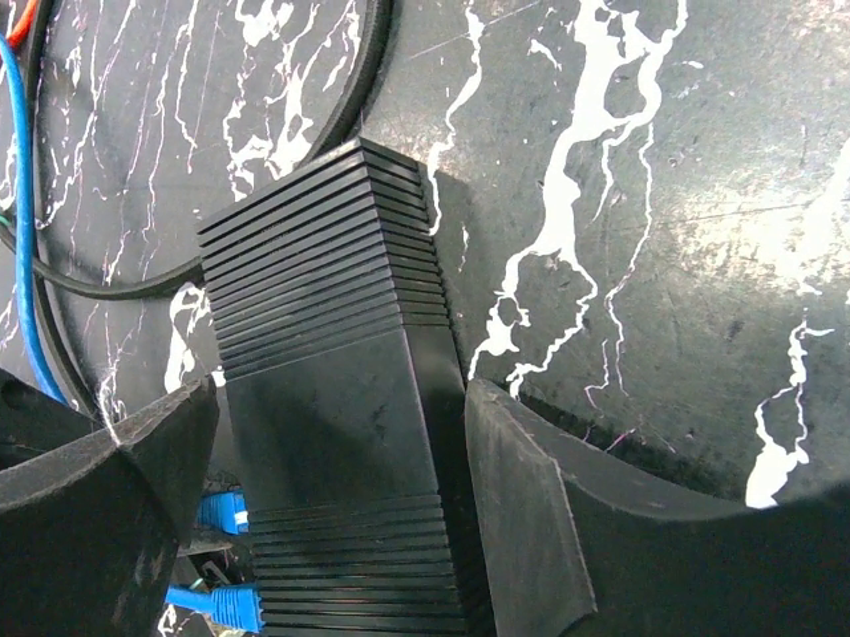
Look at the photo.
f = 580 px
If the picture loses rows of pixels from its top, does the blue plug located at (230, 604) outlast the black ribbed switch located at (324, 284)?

yes

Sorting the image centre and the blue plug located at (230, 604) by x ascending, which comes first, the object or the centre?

the object

